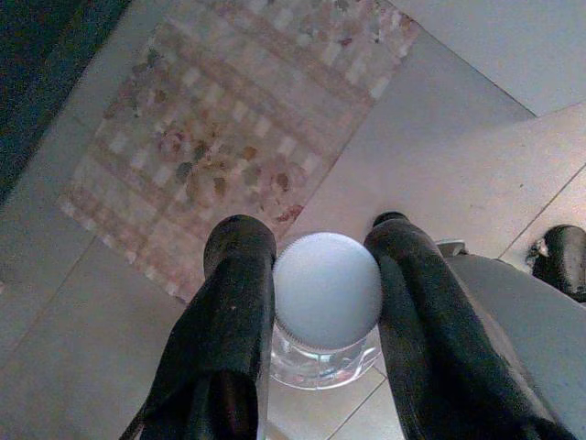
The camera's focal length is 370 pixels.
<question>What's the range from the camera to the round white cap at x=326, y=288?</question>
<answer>Roughly 8.7 centimeters from the viewpoint.</answer>
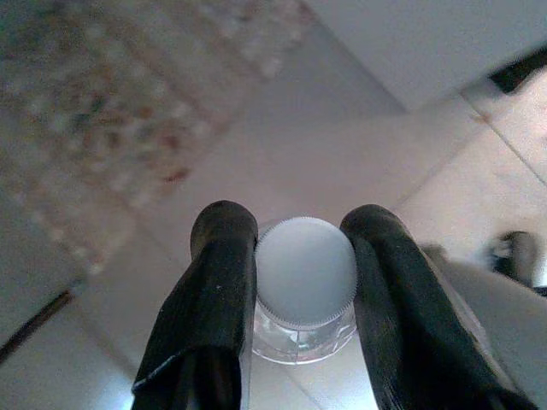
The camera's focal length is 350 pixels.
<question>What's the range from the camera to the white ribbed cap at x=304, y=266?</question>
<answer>Roughly 8.8 centimeters from the viewpoint.</answer>
